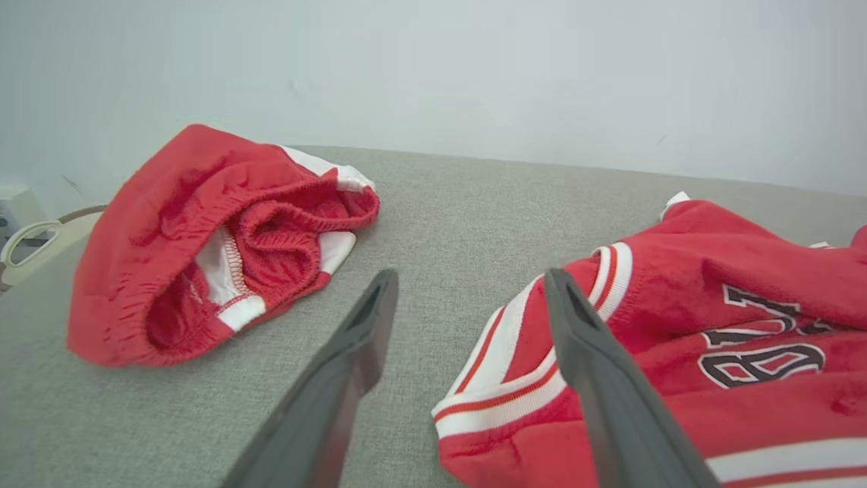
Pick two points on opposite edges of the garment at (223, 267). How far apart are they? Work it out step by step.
True size ≈ 10.7 cm
Edges: (120, 188), (282, 312)
Size in pixels = sqrt((282 - 120)^2 + (312 - 188)^2) = 204 px
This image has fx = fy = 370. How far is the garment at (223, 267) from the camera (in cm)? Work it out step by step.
Depth = focal length * true size / size in pixels = 370 * 10.7 / 204 = 19.4 cm
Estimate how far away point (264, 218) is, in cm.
19.4
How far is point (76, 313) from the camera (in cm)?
15.5
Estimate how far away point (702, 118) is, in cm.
53.8
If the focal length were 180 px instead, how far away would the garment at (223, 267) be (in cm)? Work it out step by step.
Depth = focal length * true size / size in pixels = 180 * 10.7 / 204 = 9.4 cm
